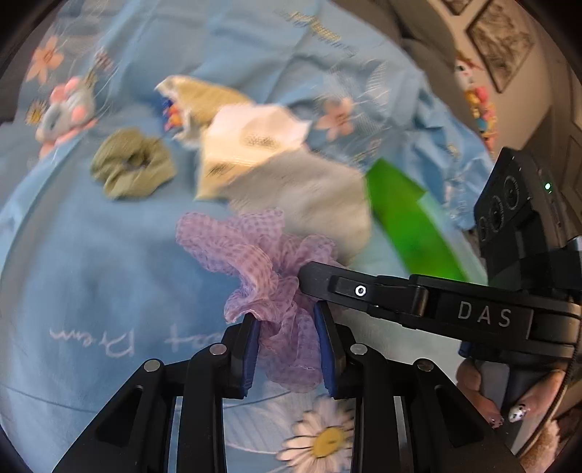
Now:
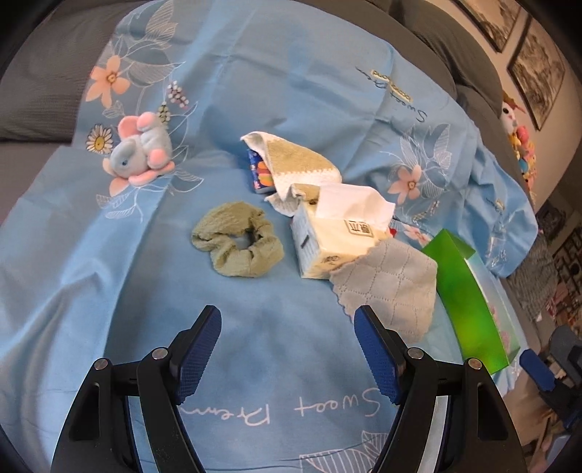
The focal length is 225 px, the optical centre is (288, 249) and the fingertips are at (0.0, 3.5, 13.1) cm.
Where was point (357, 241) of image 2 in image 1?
[254, 152]
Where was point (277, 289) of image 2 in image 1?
[162, 205]
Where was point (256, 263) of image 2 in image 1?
[139, 180]
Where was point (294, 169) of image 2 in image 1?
[204, 105]
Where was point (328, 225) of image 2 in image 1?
[221, 139]
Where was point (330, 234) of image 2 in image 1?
[221, 146]
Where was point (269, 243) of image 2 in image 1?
[159, 164]
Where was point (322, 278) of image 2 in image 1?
[218, 196]
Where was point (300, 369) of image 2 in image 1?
[178, 290]
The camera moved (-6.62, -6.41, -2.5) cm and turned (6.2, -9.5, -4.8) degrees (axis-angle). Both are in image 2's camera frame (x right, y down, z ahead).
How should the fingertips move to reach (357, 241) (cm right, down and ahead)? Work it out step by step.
Match in image 1: (254, 152)
Lens distortion: too large to triangulate
Estimated depth ≈ 23.5 cm
Right of the camera ≈ 7.4 cm
Down from the camera ≈ -0.8 cm
Offset = (right, down, depth) − fingertips = (7.4, -0.8, 23.5) − (0.0, 3.5, 13.1) = (7.4, -4.3, 10.4) cm
Would the fingertips close on that exact spot? no
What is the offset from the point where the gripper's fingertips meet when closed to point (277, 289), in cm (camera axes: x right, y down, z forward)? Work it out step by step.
Match in image 1: (162, 205)
Lens distortion: too large to triangulate
Estimated depth ≈ 22.2 cm
Right of the camera = (x − centre x) × depth / focal length = (277 − 288) × 22.2 / 225 = -1.1 cm
Down from the camera = (y − centre y) × depth / focal length = (289 − 249) × 22.2 / 225 = 3.9 cm
Offset = (right, down, depth) − fingertips = (-1.1, 3.9, 22.2) − (0.0, 3.5, 13.1) = (-1.1, 0.4, 9.1) cm
Would the fingertips close on that exact spot? no
